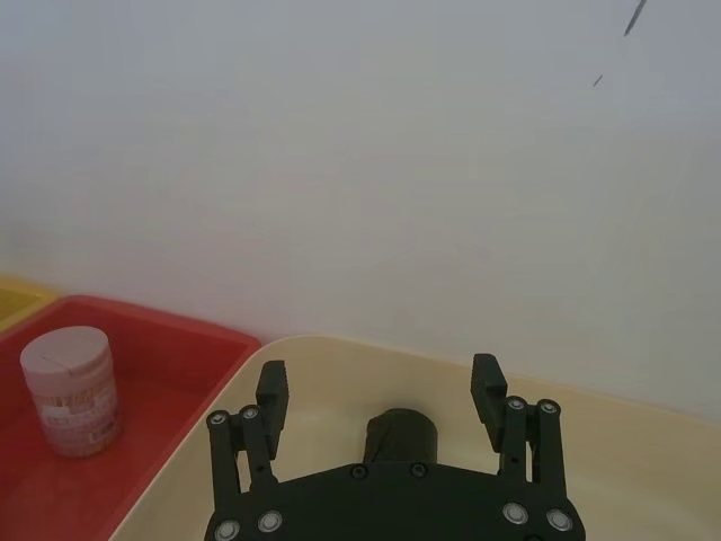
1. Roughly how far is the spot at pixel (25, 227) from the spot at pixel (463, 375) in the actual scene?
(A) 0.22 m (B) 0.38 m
(B) 0.38 m
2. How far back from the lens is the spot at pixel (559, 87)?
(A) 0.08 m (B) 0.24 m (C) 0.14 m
(B) 0.24 m
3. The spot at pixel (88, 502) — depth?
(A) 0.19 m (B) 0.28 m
(B) 0.28 m
